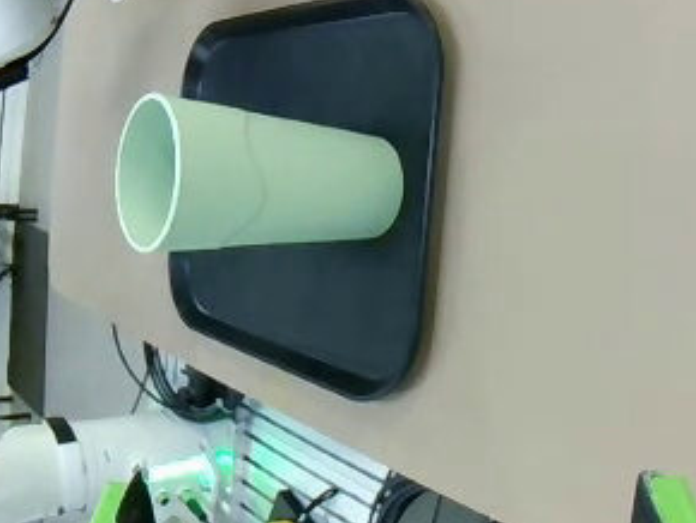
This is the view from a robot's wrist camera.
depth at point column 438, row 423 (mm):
513
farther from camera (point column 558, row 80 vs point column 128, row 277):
point column 128, row 277
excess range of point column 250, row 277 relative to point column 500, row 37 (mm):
217
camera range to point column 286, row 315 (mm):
645
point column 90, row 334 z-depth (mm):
3426
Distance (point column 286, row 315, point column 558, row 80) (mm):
291
